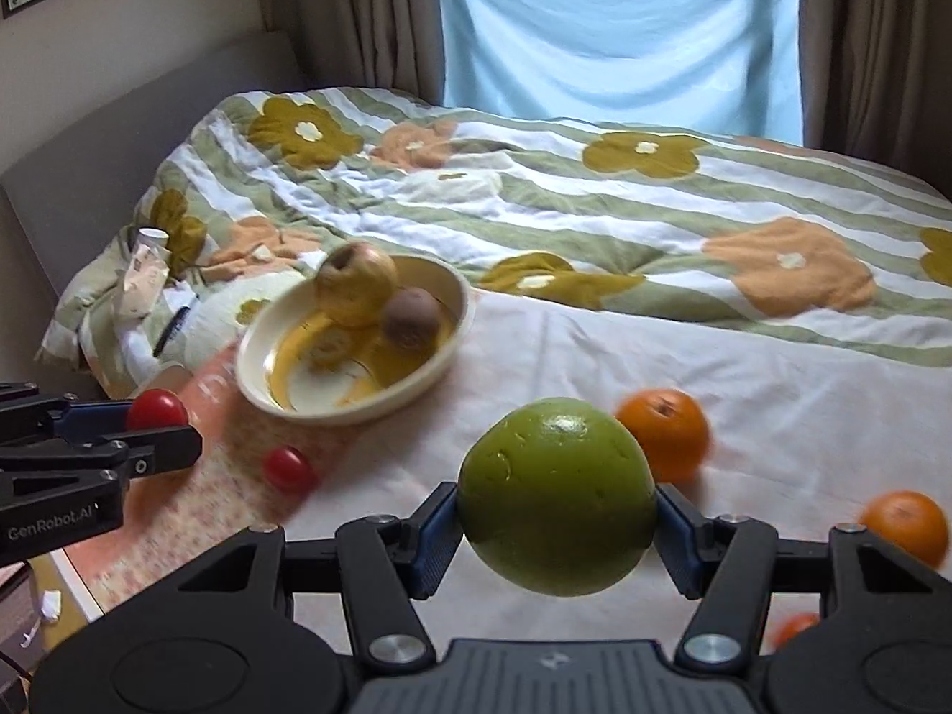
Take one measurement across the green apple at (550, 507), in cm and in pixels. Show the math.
Actual size ≈ 4.7 cm
Opposite edges: (485, 562), (634, 439)
Size in pixels = √((634 − 485)² + (562 − 439)²) = 193 px
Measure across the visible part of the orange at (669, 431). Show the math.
Actual size ≈ 5.6 cm
Opposite edges: (644, 390), (695, 472)
Size in pixels = √((695 − 644)² + (472 − 390)²) = 97 px
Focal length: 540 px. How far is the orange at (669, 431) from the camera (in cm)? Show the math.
Distance from the camera = focal length × actual size ÷ size in pixels = 540 × 5.6 ÷ 97 = 31.2 cm
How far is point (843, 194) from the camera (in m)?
0.958
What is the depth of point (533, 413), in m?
0.128
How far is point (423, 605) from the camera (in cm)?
26.6
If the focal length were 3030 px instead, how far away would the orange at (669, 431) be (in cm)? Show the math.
Distance from the camera = focal length × actual size ÷ size in pixels = 3030 × 5.6 ÷ 97 = 174.9 cm
